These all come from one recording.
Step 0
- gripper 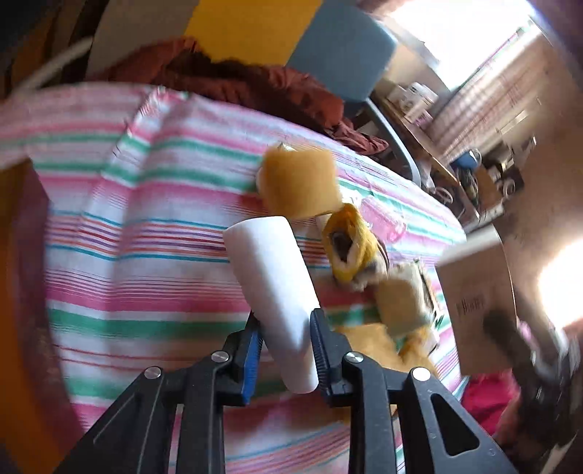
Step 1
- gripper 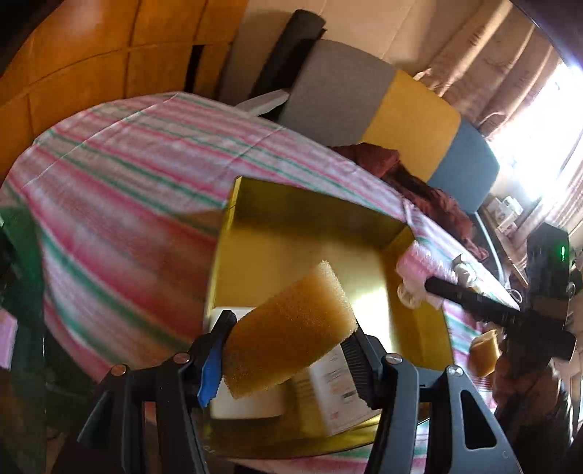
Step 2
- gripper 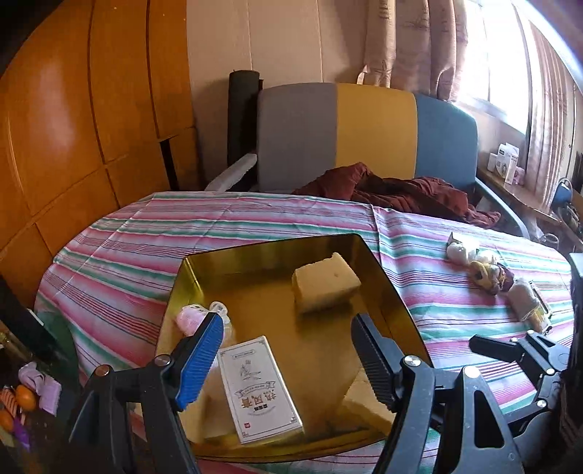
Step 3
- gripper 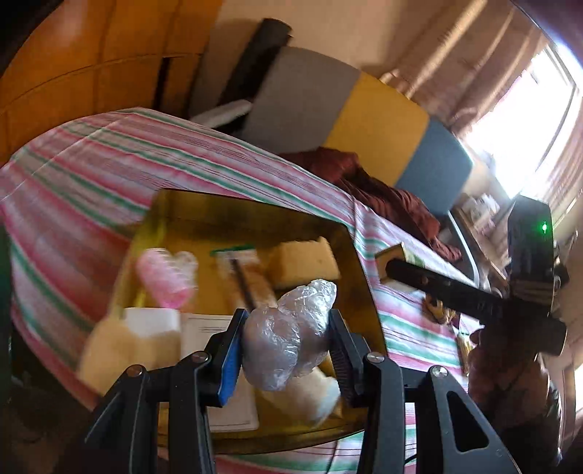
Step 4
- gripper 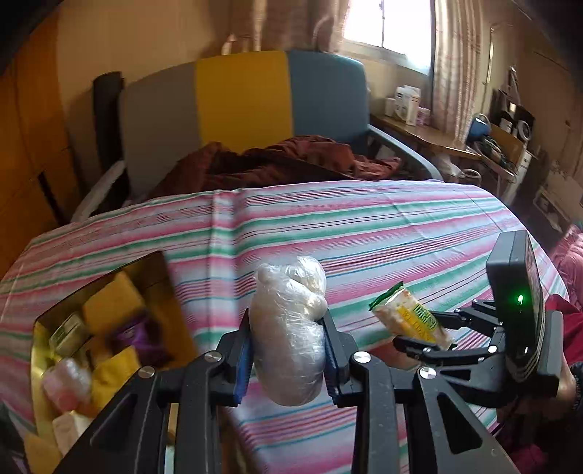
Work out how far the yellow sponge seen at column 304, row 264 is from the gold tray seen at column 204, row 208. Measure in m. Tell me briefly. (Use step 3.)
roughly 0.153 m
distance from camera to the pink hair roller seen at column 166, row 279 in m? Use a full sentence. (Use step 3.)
The pink hair roller seen at column 166, row 279 sits about 0.195 m away.
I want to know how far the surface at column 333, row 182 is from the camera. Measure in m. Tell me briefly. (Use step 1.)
I'd say 0.406 m.
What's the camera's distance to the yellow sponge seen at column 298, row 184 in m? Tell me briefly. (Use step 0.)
0.157 m from the camera.
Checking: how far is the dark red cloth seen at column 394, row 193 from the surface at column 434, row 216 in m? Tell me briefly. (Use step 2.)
That's roughly 0.141 m.
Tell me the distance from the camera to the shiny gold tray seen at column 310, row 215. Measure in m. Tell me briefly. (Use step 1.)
That's 0.308 m.
